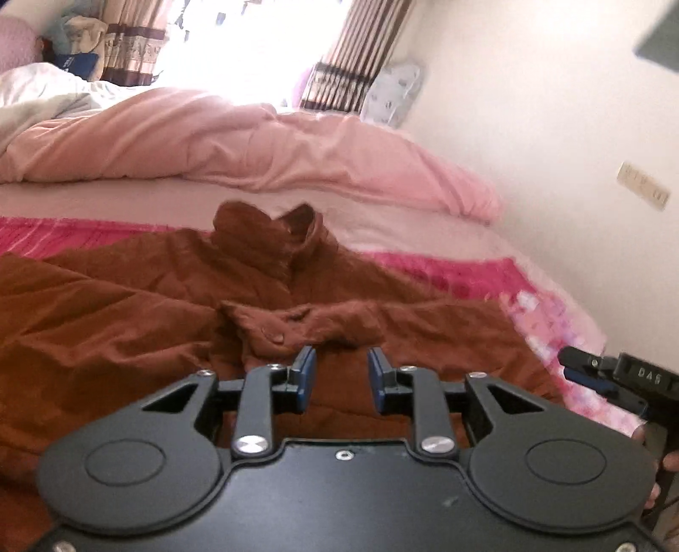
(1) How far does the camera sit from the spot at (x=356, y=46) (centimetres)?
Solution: about 192 cm
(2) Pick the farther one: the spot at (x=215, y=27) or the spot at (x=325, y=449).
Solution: the spot at (x=215, y=27)
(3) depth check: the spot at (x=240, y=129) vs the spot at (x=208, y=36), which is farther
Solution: the spot at (x=208, y=36)
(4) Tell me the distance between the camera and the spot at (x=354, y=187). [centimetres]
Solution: about 76 cm
